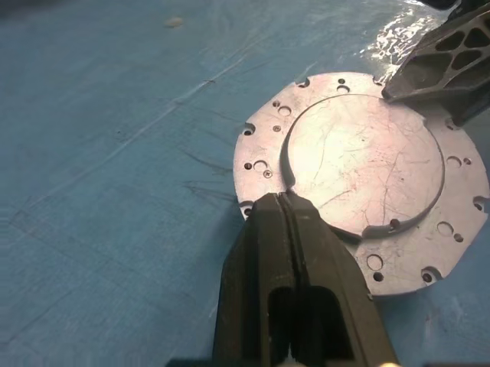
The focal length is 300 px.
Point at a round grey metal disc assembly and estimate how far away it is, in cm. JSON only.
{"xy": [392, 175], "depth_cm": 10.7}
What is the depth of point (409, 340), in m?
0.104
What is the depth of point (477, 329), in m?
0.107
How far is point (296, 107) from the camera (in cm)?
12.7
